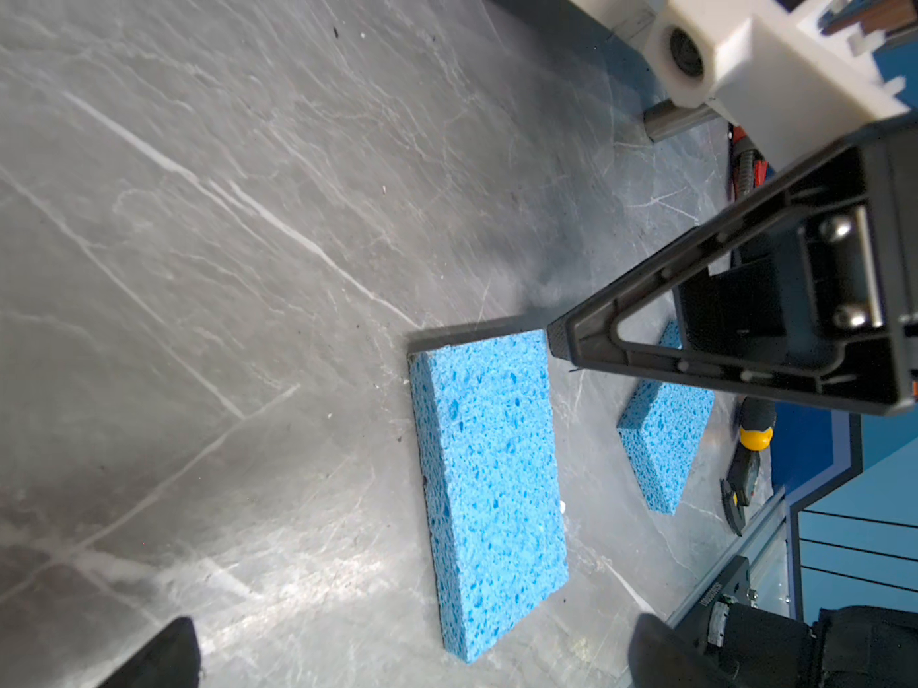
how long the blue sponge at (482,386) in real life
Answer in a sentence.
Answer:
Lengthwise, the blue sponge at (482,386) comes in at around 0.120 m.
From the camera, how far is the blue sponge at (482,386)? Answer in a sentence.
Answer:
From where the picture was taken, the blue sponge at (482,386) is about 0.187 m away.
